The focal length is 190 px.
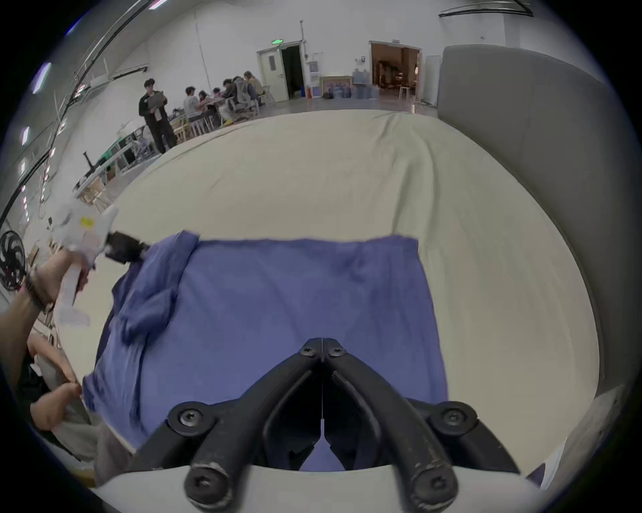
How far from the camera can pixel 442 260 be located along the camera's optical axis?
22.9cm

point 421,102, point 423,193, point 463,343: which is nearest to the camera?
point 463,343

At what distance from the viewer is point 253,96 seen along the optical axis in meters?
3.332

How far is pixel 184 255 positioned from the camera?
10.61 inches

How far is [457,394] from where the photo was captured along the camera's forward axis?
129 millimetres

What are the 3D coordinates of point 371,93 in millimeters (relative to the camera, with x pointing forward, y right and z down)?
(3967, 1454, -4668)

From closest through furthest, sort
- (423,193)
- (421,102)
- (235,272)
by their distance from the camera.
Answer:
(235,272)
(423,193)
(421,102)

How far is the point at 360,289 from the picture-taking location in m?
0.216

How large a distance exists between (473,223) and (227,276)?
416 millimetres

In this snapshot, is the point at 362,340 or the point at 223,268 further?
the point at 223,268

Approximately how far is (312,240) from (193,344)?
0.215 m

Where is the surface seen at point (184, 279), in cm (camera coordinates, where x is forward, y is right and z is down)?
(24.7, -21.4, 3.6)

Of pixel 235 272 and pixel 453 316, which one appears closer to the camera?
pixel 453 316

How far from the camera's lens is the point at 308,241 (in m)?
0.267

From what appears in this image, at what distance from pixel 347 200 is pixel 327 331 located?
224mm

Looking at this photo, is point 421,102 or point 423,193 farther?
point 421,102

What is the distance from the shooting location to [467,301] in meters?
0.189

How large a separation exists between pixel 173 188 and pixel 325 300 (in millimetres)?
619

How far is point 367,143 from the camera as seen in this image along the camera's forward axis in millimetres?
492

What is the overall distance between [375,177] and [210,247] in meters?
0.343

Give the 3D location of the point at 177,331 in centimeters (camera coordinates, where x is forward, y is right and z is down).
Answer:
(19.6, -19.3, 10.1)

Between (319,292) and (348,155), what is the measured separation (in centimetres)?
37.9

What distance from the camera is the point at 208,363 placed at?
0.564ft
